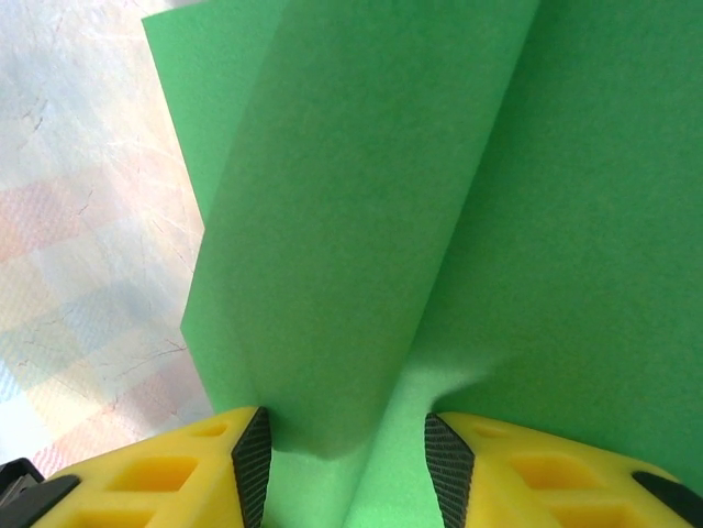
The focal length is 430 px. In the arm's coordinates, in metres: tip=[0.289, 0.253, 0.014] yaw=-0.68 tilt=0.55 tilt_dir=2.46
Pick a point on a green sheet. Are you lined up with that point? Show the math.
Green sheet: pixel (365, 296)
Spot straight below the gripper: (353, 428)
Error right in the image ≈ 0.003 m
Error up in the image ≈ 0.035 m
Image right, in the arm's axes = (cos(yaw), sin(yaw)) = (cos(-0.68), sin(-0.68)) = (0.778, -0.629)
Image up, in the arm's axes = (-sin(yaw), cos(yaw)) = (0.629, 0.778)
Move = error right × image right + error up × image up = 0.003 × (0.778, -0.629) + 0.035 × (0.629, 0.778) = (0.024, 0.025) m
Target = tip + move = (0.289, 0.253) + (0.024, 0.025) = (0.313, 0.278) m
Distance to move = √(0.024² + 0.025²) = 0.035 m
Lined up (within 0.02 m)? 0.035 ≥ 0.02, so no
